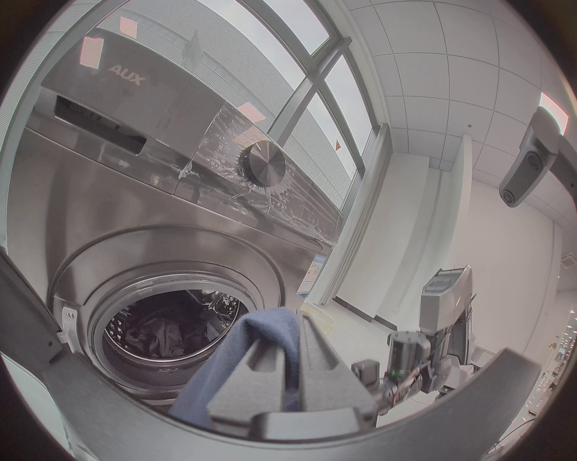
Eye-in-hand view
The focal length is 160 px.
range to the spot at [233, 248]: 8 inches
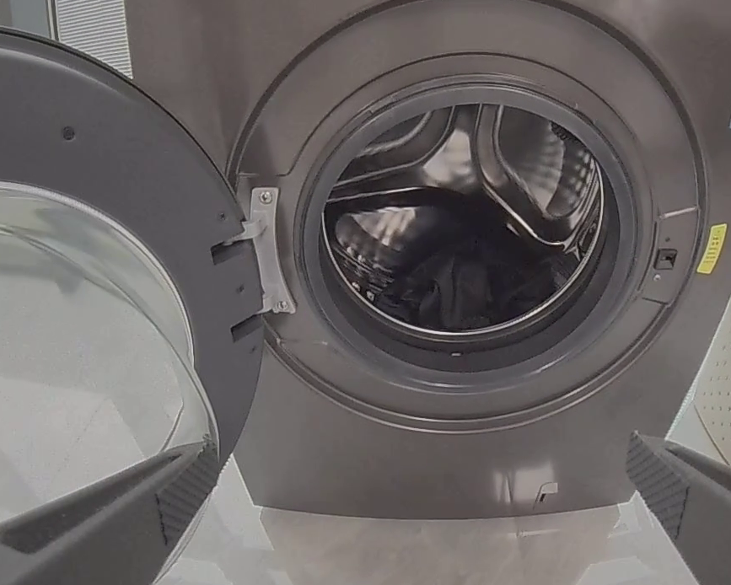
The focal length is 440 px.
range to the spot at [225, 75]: 12 inches
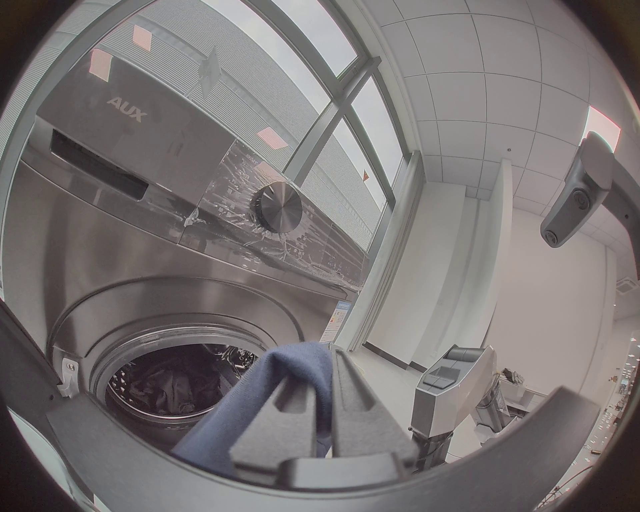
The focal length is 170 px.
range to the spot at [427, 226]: 91 inches
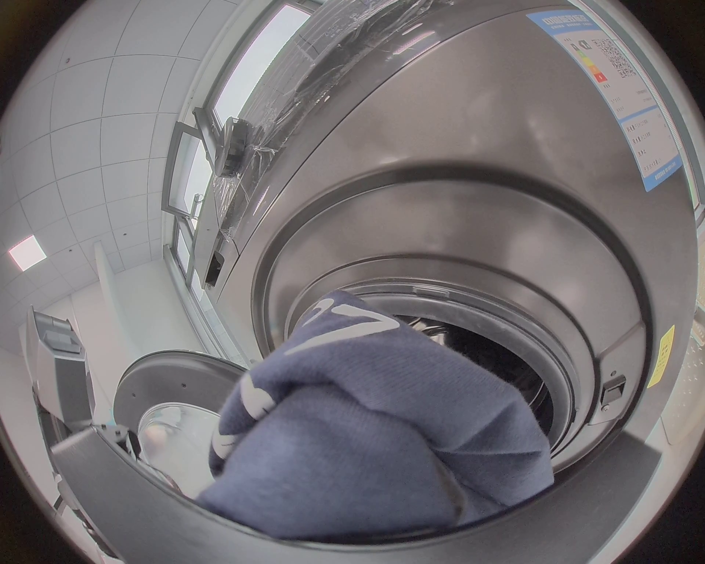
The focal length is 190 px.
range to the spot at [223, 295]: 11 inches
